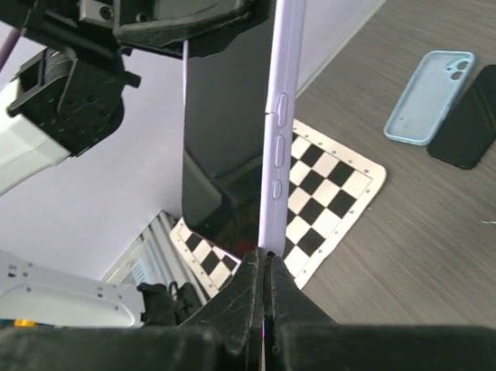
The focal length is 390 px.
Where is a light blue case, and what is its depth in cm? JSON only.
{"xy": [444, 67], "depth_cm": 57.0}
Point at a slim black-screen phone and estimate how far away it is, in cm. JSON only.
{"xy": [477, 119], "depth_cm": 50.9}
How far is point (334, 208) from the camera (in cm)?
59.2
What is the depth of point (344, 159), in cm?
61.7
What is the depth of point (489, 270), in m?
0.438
